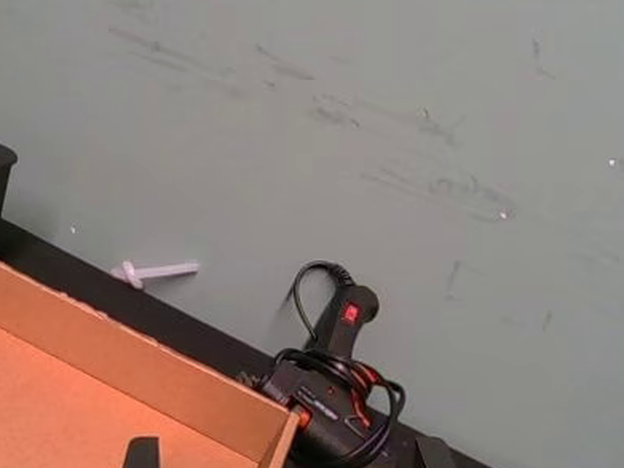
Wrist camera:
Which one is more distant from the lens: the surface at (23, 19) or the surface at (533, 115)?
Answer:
The surface at (23, 19)
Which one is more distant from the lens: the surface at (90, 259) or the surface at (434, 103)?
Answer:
The surface at (90, 259)
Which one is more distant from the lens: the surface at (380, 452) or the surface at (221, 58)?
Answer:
The surface at (221, 58)
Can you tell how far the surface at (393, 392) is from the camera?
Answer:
360 millimeters
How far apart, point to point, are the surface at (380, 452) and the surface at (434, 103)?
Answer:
199 millimeters
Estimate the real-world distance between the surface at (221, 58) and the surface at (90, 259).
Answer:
180 millimeters
